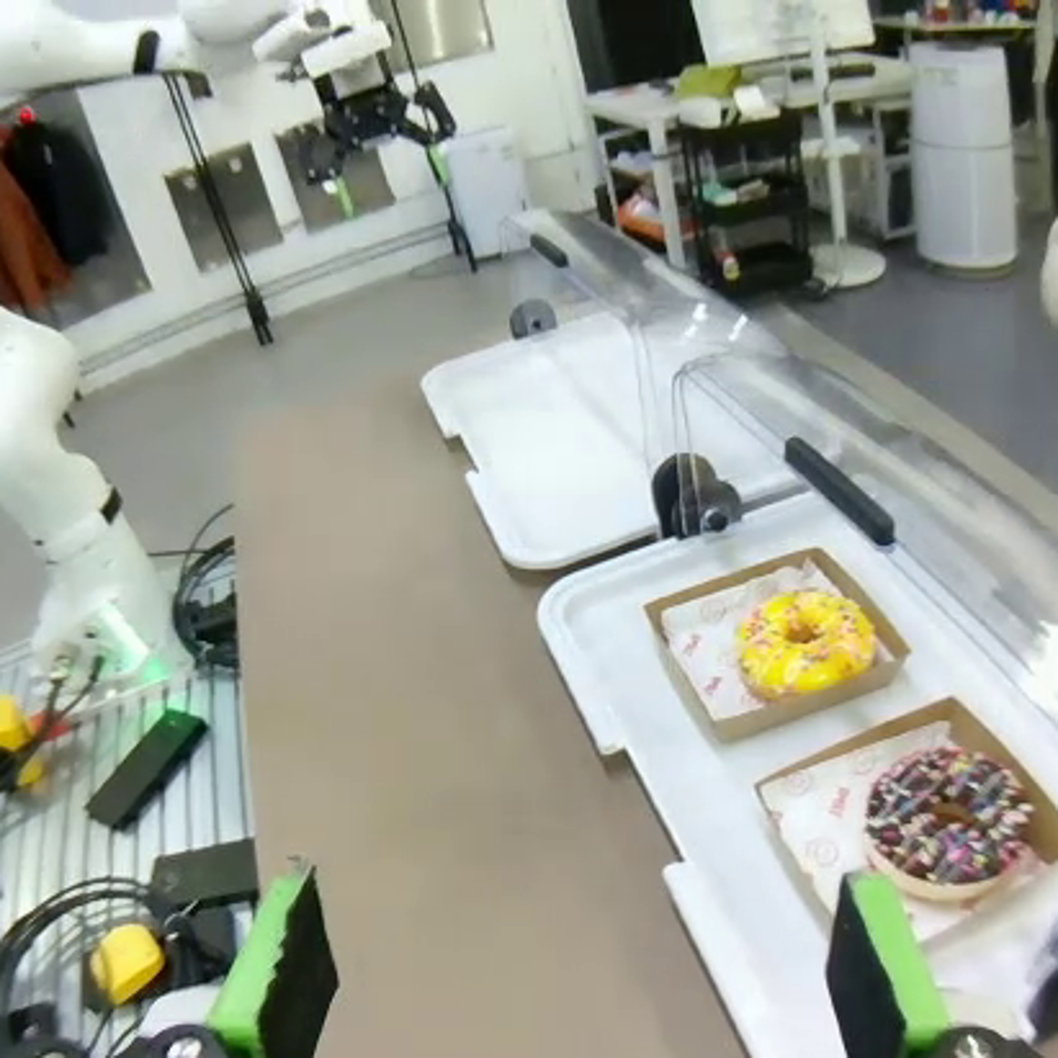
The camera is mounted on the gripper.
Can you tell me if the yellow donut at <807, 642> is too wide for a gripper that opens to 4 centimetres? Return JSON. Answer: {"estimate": true}
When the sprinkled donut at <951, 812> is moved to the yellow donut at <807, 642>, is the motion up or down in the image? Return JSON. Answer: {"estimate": "up"}
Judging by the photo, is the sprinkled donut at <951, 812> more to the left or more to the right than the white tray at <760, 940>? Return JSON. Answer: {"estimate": "right"}
